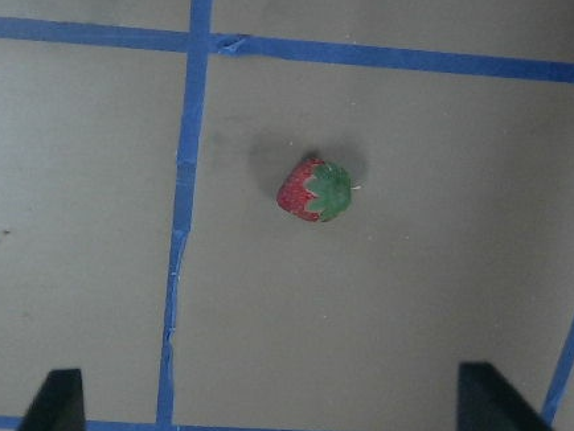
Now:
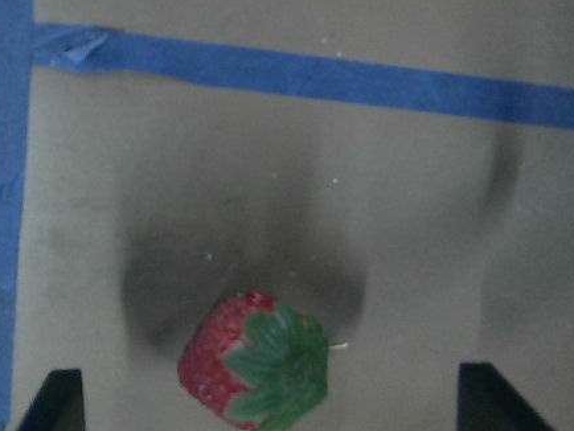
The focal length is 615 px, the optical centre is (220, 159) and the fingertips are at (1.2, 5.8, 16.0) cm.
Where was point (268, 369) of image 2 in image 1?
[324, 188]
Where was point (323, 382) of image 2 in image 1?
[350, 196]
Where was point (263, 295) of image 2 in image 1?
[319, 159]
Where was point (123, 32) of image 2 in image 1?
[252, 36]
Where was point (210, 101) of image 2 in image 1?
[293, 67]
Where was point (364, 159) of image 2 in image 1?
[367, 92]
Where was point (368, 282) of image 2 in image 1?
[370, 154]
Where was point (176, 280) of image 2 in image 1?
[275, 156]
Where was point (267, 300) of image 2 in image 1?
[322, 161]
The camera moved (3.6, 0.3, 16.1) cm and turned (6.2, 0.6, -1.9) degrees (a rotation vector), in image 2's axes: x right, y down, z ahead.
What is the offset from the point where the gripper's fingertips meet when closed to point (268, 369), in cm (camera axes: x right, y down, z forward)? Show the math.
In image 1: (324, 188)
Lens distortion: small
Corrected for the turn = (324, 188) rotated by (-6.2, -0.6, 1.9) degrees = (316, 259)
Shift in y = 259 - 369 = -110 px
Pixels from centre = 259 - 159 = 100 px
Depth = (focal length * move down - pixels from centre * move ahead) / shift = (615 * 0.3 - 100 * 16.1) / (-110) = (184.5 - 1610) / (-110) = -1425.5 / (-110) = 13.0 cm
Right of the camera = (x - centre x) * depth / focal length = (268 - 220) * 13.0 / 615 = 1.0 cm
Down from the camera = (y - centre y) * depth / focal length = (369 - 159) * 13.0 / 615 = 4.4 cm
Offset = (right, down, depth) - fingertips = (1.0, 4.4, 13.0) - (1.2, 5.8, 16.0) = (-0.2, -1.4, -3.0) cm
Between the fingers? maybe
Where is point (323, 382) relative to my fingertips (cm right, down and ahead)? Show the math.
In image 1: (350, 196)
Lens distortion: small
Corrected for the turn = (350, 196) rotated by (-6.2, -0.6, 1.9) degrees = (342, 268)
Shift in y = 268 - 382 = -114 px
Pixels from centre = 268 - 159 = 109 px
Depth = (focal length * move down - pixels from centre * move ahead) / shift = (615 * 0.3 - 109 * 16.1) / (-114) = (184.5 - 1754.9) / (-114) = -1570.4 / (-114) = 13.8 cm
Right of the camera = (x - centre x) * depth / focal length = (323 - 220) * 13.8 / 615 = 2.3 cm
Down from the camera = (y - centre y) * depth / focal length = (382 - 159) * 13.8 / 615 = 5.0 cm
Offset = (right, down, depth) - fingertips = (2.3, 5.0, 13.8) - (1.2, 5.8, 16.0) = (1.1, -0.8, -2.2) cm
Between the fingers? yes
